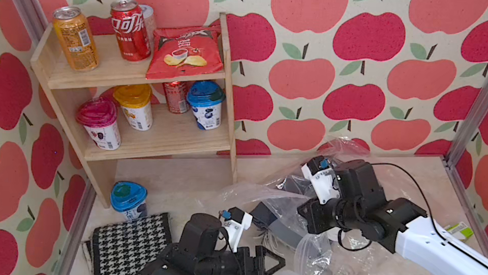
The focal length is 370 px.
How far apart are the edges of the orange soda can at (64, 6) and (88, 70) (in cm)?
12.4
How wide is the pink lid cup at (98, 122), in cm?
8.4
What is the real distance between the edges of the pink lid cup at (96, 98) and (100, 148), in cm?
12.4
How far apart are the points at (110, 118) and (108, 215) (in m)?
0.33
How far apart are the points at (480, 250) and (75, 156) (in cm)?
110.1
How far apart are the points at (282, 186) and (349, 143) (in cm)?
39.0
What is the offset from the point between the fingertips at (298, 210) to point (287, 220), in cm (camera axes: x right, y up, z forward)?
-1.9, -2.6, 5.5
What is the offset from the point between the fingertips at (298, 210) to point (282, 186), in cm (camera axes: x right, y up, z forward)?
-2.7, 5.5, 9.8
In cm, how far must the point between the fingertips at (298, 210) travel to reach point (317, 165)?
13.8
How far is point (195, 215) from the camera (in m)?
0.67
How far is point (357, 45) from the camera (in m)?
0.99
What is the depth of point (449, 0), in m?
0.89
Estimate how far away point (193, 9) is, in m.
0.91
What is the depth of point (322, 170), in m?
0.73
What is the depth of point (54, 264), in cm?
103.2
